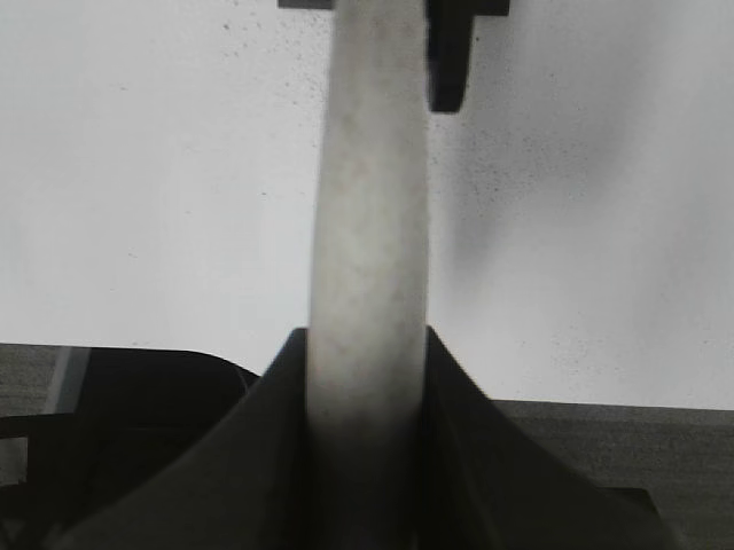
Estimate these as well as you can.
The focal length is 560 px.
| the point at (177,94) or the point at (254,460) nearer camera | The point at (254,460). |
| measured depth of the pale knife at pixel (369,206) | 7.2 cm. |
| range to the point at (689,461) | 132.8 cm. |
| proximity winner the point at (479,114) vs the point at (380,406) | The point at (380,406). |
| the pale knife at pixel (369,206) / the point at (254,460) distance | 3.6 cm. |
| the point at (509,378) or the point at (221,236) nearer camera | The point at (221,236). |
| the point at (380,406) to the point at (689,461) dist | 153.1 cm. |
